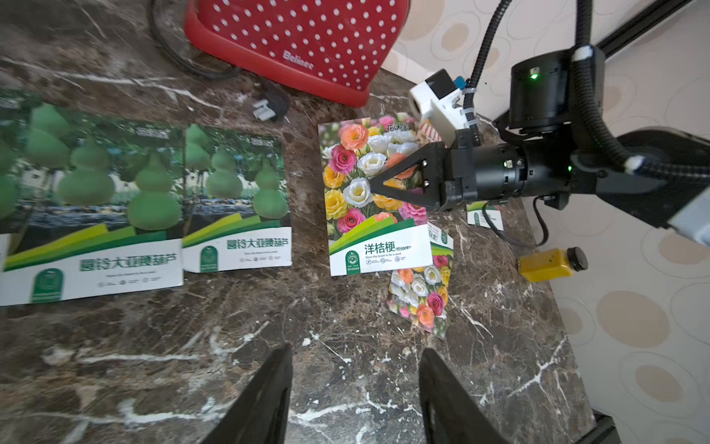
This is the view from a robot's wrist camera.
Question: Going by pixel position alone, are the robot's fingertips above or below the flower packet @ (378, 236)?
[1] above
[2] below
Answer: 2

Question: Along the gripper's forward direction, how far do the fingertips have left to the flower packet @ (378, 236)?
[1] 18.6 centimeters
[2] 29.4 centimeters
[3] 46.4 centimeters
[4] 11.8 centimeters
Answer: 1

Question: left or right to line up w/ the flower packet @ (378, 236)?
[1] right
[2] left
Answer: 1

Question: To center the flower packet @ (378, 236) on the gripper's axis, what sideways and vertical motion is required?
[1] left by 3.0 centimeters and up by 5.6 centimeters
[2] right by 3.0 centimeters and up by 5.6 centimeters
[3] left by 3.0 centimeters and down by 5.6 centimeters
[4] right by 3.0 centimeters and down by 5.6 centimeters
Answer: 4

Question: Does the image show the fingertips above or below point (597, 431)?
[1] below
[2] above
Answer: 2

